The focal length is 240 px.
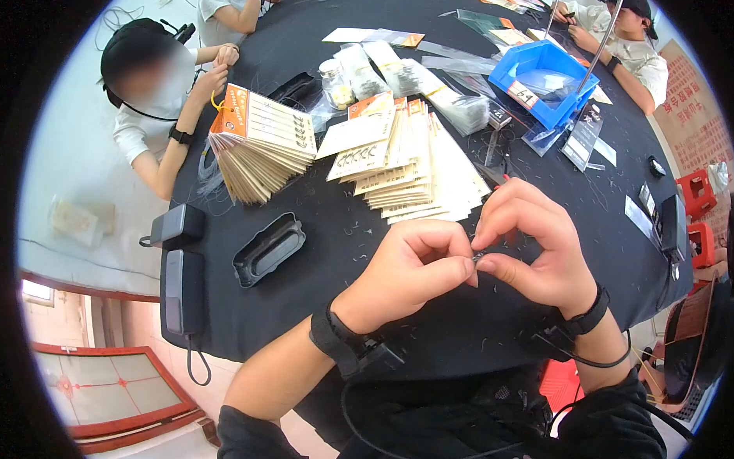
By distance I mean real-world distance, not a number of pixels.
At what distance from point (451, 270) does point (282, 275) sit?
0.22 meters

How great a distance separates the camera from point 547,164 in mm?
258

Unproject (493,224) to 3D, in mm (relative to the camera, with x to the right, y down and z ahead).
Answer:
(91, -5, 155)

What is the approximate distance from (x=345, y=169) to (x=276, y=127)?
0.10m

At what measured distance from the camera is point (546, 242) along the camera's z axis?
0.14 meters

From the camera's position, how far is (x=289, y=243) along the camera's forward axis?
289 mm

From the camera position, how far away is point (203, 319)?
290 mm

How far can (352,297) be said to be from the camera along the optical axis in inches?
7.70

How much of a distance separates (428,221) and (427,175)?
0.262 ft

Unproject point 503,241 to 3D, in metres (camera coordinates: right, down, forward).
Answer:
(0.158, 0.012, 0.247)

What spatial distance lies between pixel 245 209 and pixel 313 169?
118 millimetres

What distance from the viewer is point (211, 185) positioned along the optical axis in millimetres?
350

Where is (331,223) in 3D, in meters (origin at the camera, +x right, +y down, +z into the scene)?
(-0.043, -0.008, 0.292)

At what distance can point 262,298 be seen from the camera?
0.28m

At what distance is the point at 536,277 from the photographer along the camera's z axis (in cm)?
14.6

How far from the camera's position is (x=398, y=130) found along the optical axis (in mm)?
269
